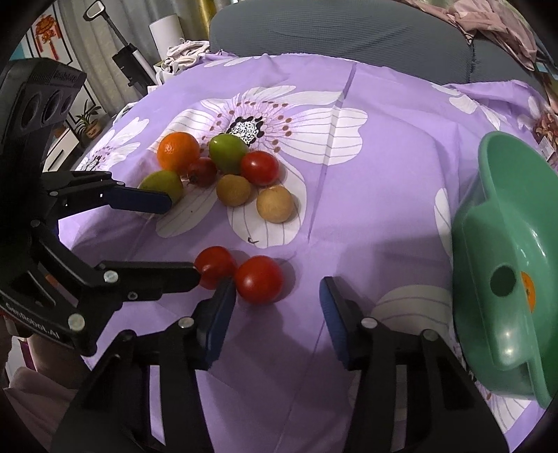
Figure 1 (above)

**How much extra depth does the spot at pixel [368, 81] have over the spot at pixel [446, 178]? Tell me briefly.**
It's 11.8 cm deeper.

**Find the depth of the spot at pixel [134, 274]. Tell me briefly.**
It's about 8.0 cm away.

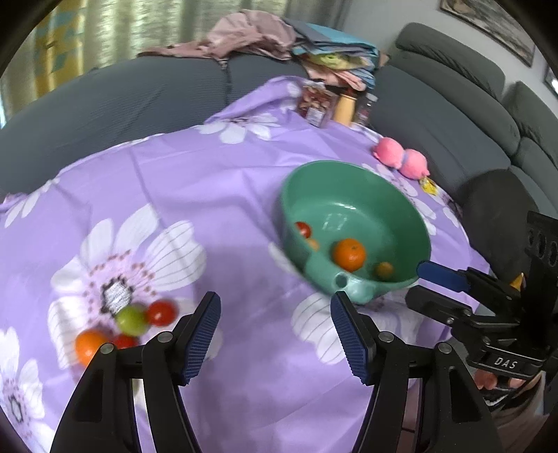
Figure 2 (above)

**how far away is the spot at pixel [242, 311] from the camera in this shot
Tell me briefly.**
Its depth is about 21.1 cm.

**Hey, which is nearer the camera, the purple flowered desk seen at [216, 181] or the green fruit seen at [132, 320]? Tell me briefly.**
The green fruit, by the look of it.

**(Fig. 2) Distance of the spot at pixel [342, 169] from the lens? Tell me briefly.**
Around 30.3 cm.

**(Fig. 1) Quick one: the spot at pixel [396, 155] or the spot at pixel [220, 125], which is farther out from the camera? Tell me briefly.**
Probably the spot at pixel [220, 125].

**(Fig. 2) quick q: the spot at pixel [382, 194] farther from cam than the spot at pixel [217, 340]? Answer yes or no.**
Yes

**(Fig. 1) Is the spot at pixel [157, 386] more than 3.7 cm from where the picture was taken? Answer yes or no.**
Yes

